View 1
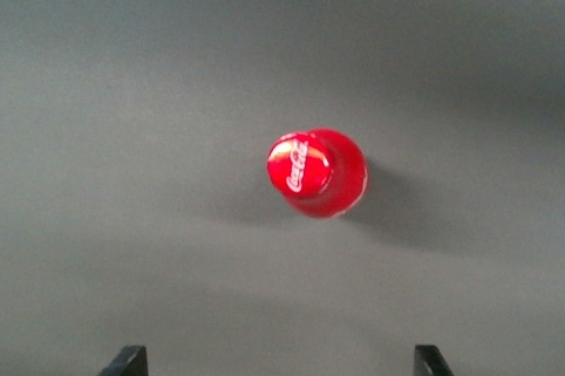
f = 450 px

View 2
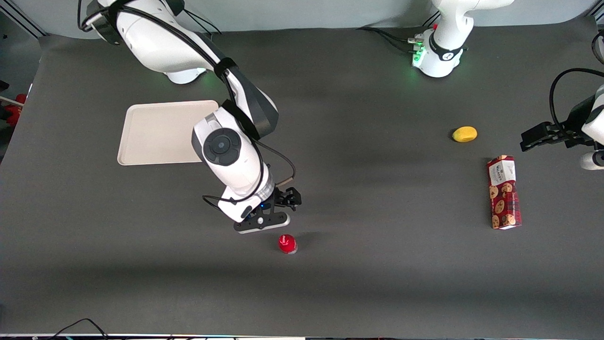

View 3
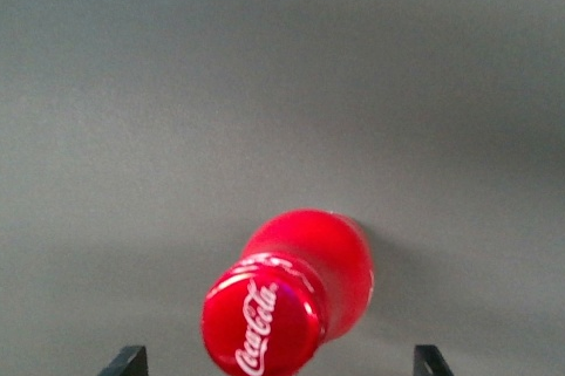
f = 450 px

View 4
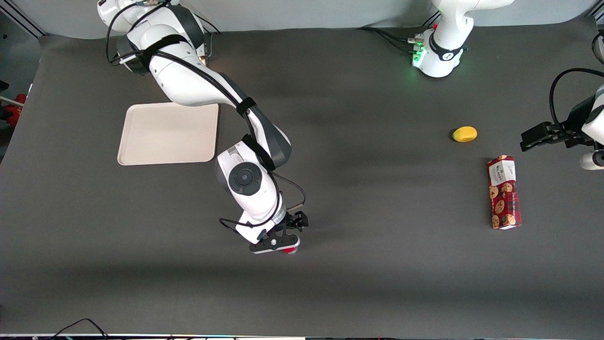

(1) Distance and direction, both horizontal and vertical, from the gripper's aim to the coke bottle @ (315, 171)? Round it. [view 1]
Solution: Right: 1 centimetre; up: 6 centimetres.
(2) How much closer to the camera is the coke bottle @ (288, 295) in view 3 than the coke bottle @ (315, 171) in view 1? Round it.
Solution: 8 centimetres.
